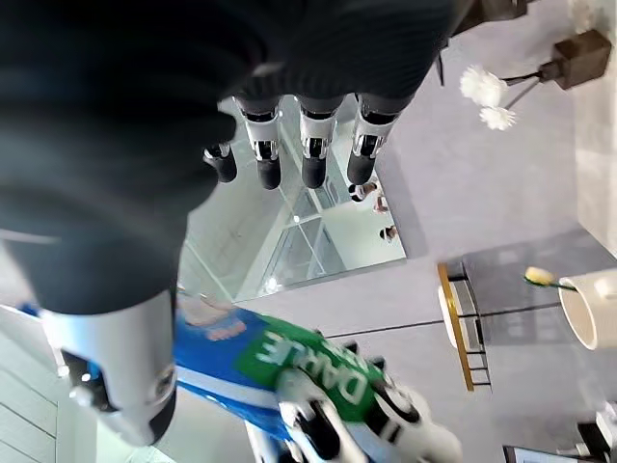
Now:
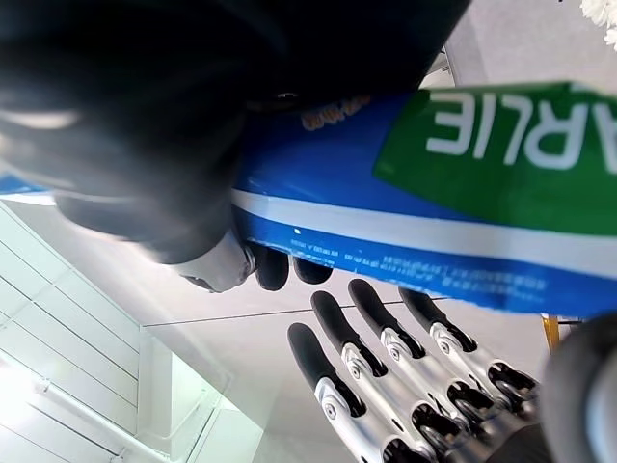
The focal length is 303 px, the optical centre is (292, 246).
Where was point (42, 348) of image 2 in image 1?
out of view
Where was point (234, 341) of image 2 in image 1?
hidden
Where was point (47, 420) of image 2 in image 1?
out of view
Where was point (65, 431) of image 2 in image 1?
out of view
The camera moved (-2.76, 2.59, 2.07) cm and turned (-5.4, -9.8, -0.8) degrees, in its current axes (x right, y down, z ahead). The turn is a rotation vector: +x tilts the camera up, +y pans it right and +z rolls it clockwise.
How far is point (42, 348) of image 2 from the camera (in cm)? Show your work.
In image 1: out of view, so can't triangulate
Depth by eye ≈ 158.7 cm
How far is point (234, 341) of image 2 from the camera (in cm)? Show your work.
In image 1: hidden, so can't triangulate
Depth by eye ≈ 112.5 cm
